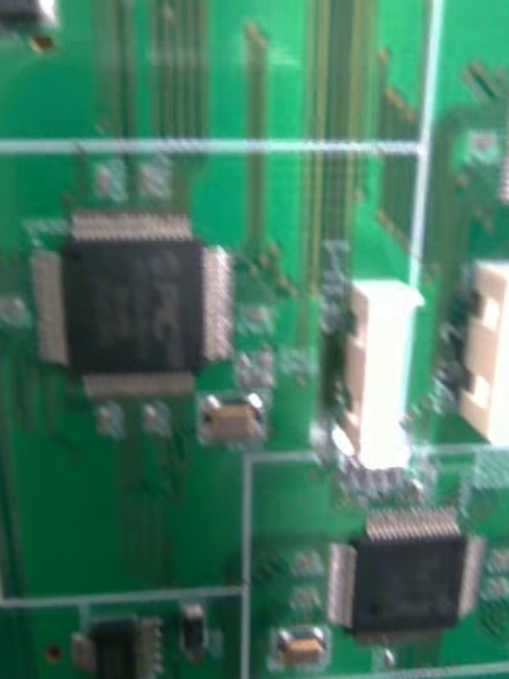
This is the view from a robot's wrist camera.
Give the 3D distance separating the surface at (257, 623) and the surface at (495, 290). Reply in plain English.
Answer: As the crow flies, the surface at (257, 623) to the surface at (495, 290) is 35 millimetres.
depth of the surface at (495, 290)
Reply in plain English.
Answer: The range from the camera to the surface at (495, 290) is 45 millimetres.
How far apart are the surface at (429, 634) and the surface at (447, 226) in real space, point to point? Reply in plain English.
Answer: The estimated distance from the surface at (447, 226) to the surface at (429, 634) is 37 millimetres.
